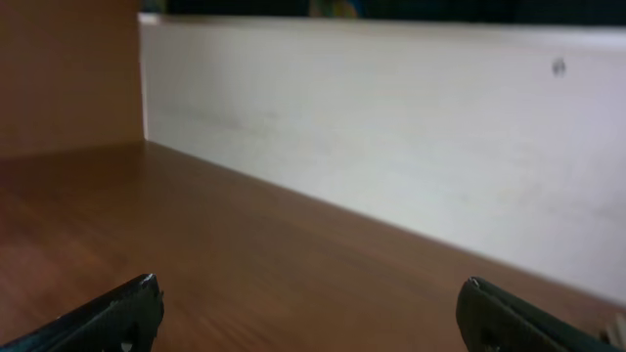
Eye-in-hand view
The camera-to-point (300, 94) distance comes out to 712 mm.
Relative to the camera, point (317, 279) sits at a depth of 456 mm.
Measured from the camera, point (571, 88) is 460 mm away.
